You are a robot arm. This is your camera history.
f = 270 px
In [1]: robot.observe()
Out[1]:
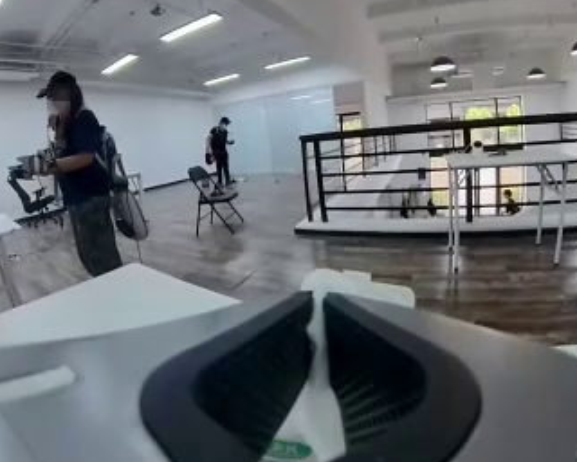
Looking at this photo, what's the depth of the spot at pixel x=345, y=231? 261cm
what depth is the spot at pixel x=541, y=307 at 111cm
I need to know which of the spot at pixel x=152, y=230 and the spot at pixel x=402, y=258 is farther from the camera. the spot at pixel x=152, y=230
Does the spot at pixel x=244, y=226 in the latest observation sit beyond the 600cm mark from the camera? no
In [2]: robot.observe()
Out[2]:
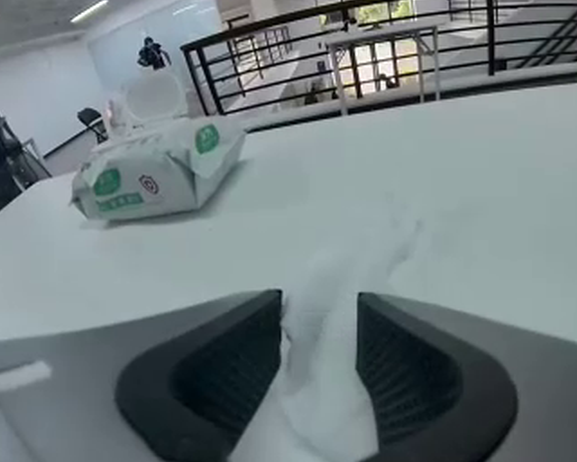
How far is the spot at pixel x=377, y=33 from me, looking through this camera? 142cm
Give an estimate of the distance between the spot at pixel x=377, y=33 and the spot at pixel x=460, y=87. 113cm
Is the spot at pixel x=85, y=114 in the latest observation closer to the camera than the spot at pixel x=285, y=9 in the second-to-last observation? no
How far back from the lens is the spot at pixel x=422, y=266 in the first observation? 185cm
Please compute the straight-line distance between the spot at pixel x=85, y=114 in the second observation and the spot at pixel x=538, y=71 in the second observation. 470cm
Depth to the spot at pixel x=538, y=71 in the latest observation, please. 172cm
